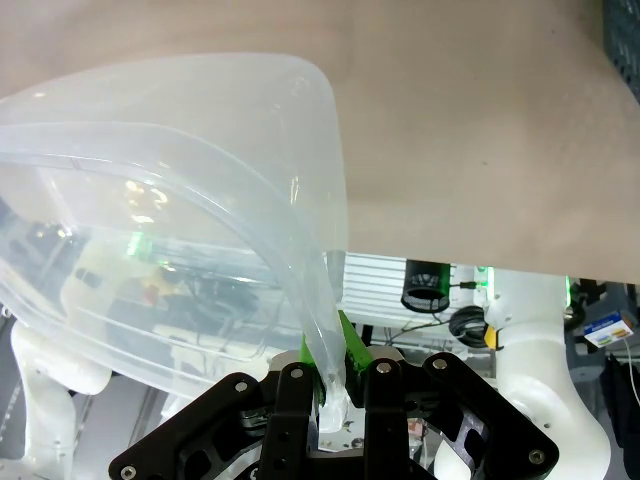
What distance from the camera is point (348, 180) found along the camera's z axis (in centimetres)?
32.9

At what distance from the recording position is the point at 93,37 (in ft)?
0.804

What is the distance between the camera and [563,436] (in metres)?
0.335

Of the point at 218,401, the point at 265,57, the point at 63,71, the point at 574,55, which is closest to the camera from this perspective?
the point at 218,401

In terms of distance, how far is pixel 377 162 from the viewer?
1.005 feet

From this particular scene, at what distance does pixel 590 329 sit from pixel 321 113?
1.574 meters

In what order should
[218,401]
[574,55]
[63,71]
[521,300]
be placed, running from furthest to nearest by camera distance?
[521,300] → [63,71] → [574,55] → [218,401]

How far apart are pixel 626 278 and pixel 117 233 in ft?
1.816

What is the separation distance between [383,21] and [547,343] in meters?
0.434

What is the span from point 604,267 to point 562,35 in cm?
28.3

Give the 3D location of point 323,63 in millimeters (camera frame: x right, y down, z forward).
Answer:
(2, -134, 243)

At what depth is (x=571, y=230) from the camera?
30.6 cm

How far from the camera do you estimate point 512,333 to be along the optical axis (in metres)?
0.449

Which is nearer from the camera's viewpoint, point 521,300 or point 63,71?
point 63,71

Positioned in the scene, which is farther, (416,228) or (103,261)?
(416,228)

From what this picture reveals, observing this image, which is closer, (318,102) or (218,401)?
(218,401)

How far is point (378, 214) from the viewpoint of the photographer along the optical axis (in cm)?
35.9

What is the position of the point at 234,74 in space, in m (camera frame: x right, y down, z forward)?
(-0.065, -0.130, 0.248)

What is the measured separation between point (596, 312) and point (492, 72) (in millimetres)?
1541

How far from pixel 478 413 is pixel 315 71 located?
0.795ft

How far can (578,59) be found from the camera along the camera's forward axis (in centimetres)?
18.1

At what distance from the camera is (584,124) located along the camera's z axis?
21.8cm

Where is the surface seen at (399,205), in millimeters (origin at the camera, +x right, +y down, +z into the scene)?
(76, -40, 342)
